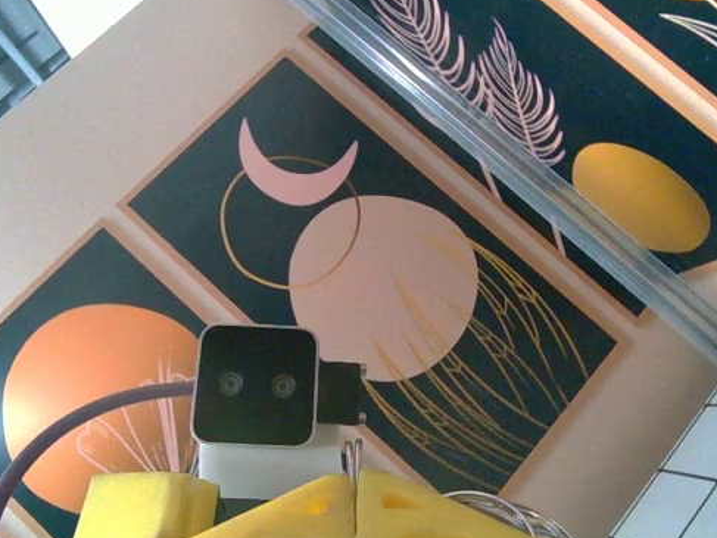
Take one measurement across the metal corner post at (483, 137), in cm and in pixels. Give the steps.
True size ≈ 4.8 cm
Endpoints: (470, 154), (494, 126)
Size in the image = sqrt((494 - 470)^2 + (154 - 126)^2) = 37 px
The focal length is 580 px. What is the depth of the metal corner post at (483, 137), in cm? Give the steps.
Depth = focal length * true size / size in the image = 580 * 4.8 / 37 = 75.2 cm
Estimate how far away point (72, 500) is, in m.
0.701
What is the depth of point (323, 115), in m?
0.813
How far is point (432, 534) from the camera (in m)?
0.071
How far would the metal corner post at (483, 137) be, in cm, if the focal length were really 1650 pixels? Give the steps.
Depth = focal length * true size / size in the image = 1650 * 4.8 / 37 = 214.1 cm
